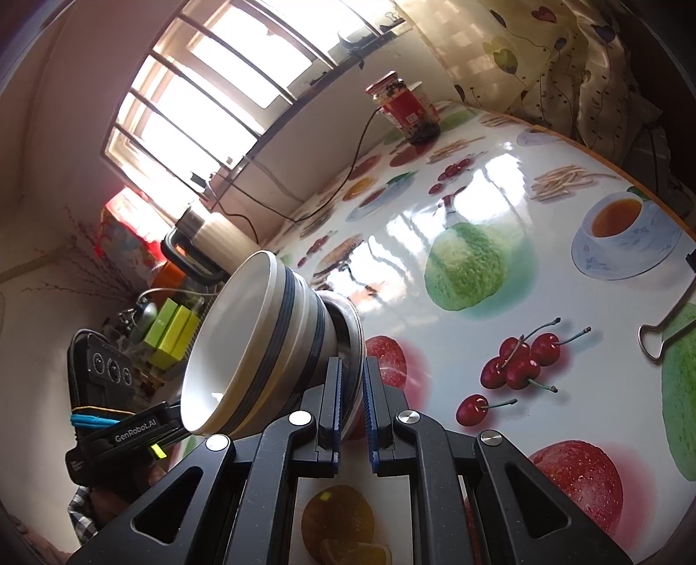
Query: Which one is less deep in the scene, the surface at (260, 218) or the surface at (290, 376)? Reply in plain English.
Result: The surface at (290, 376) is closer.
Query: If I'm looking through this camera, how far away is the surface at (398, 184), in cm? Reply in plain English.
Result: I'd estimate 36cm.
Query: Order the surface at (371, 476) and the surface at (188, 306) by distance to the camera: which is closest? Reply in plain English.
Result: Pretty sure it's the surface at (371, 476).
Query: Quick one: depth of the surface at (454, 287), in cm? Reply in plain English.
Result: About 18cm.
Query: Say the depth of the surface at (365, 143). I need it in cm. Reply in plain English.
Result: Its depth is about 60cm.
